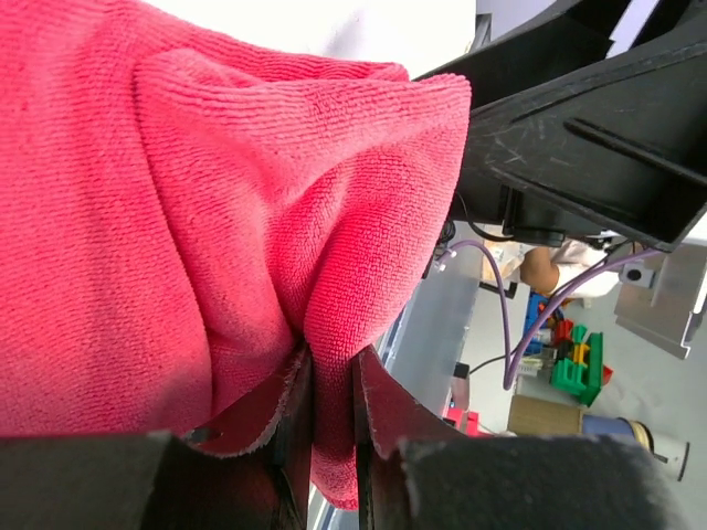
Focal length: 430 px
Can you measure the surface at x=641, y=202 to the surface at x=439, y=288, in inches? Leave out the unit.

16.2

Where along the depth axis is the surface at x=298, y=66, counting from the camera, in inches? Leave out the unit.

4.3

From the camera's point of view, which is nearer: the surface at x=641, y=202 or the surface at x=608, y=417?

surface at x=641, y=202

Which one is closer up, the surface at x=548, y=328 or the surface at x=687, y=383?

surface at x=687, y=383

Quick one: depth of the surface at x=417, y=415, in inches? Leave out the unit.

3.2

